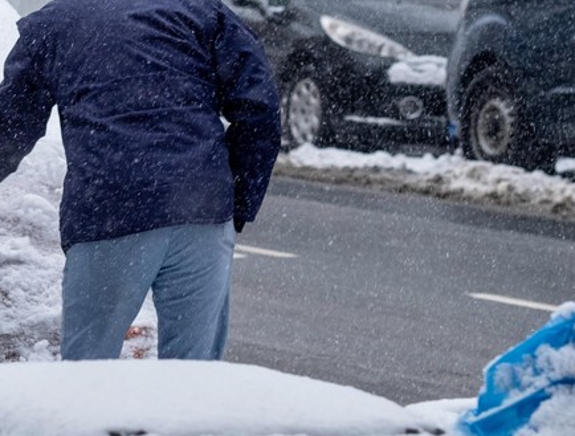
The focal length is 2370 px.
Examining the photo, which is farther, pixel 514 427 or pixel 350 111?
pixel 350 111

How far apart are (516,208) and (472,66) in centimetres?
108

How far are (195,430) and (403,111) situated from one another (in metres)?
12.7

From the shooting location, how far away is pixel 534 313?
10022 mm

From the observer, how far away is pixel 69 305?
5.36 meters

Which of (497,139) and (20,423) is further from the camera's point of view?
(497,139)

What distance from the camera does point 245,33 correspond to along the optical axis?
18.2 feet

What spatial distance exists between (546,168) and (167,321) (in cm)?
907

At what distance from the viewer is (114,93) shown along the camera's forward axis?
534cm

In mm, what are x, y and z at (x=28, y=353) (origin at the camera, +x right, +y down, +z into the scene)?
(-618, 322, 5637)

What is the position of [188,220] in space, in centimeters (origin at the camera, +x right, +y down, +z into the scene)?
(-22, 1, 533)

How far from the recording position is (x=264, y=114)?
17.8ft

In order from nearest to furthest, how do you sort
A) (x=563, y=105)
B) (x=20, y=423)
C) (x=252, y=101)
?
(x=20, y=423) → (x=252, y=101) → (x=563, y=105)

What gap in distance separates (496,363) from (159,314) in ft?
6.61

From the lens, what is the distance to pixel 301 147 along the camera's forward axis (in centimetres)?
1619

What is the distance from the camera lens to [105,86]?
5341mm

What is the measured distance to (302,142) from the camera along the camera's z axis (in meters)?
16.2

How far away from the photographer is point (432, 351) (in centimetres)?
902

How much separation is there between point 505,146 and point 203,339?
29.8ft

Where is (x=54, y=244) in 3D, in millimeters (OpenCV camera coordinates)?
(-573, 65, 5822)

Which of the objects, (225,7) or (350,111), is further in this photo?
(350,111)

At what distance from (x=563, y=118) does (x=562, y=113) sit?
3 centimetres

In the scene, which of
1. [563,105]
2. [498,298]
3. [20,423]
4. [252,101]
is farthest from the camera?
[563,105]
